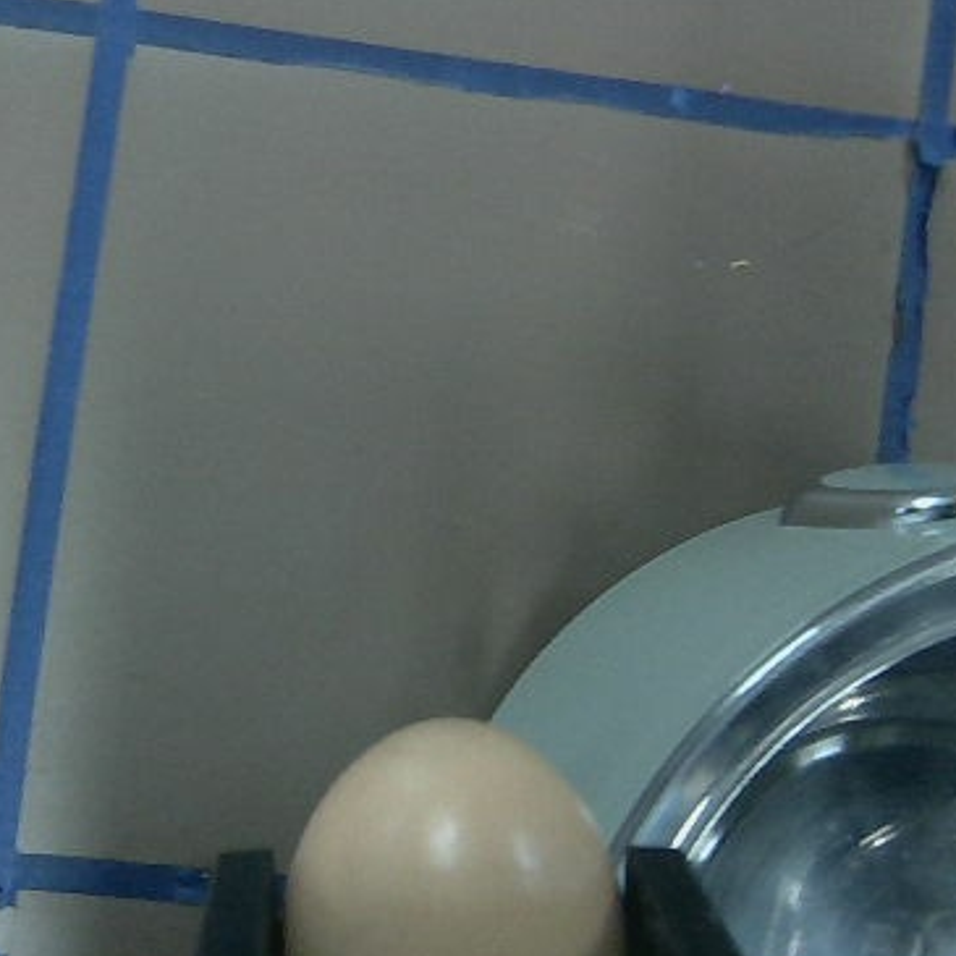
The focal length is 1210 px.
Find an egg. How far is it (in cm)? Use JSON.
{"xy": [454, 891], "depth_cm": 14.4}
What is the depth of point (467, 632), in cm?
34.4
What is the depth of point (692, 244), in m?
0.36
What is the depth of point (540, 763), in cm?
16.1
